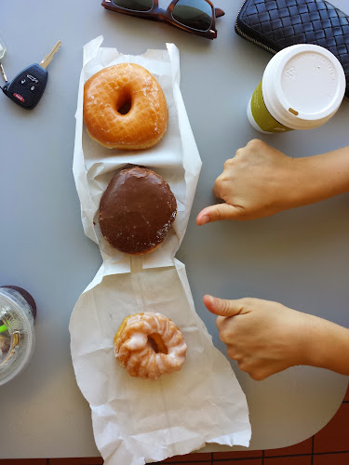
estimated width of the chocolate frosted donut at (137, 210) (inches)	3.4
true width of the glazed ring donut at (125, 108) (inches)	3.9
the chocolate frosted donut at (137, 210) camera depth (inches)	25.3
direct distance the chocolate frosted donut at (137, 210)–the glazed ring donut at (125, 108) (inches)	5.2
